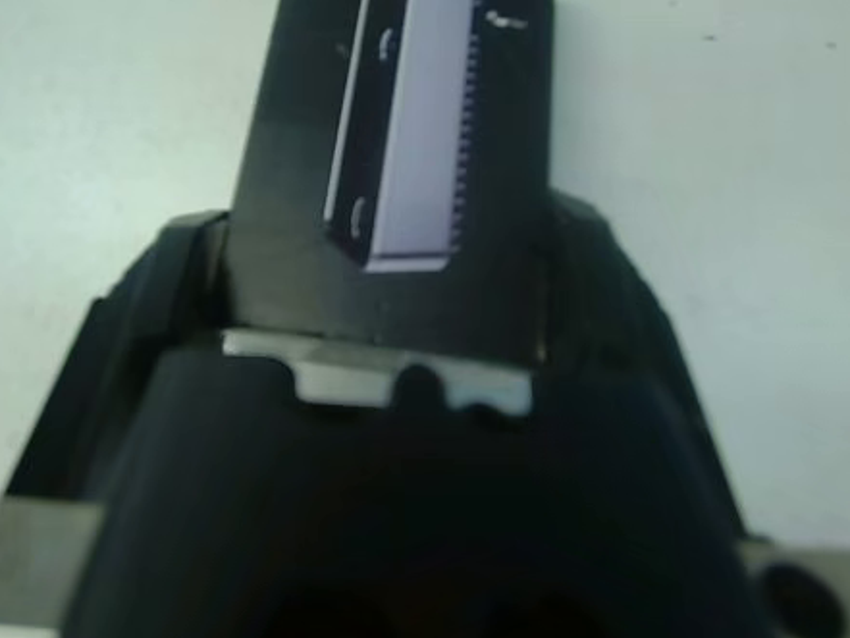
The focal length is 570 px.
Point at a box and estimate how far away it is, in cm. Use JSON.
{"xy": [390, 218], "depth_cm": 9.5}
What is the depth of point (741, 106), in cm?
15.3
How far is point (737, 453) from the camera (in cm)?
13.6
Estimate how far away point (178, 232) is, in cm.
9.2
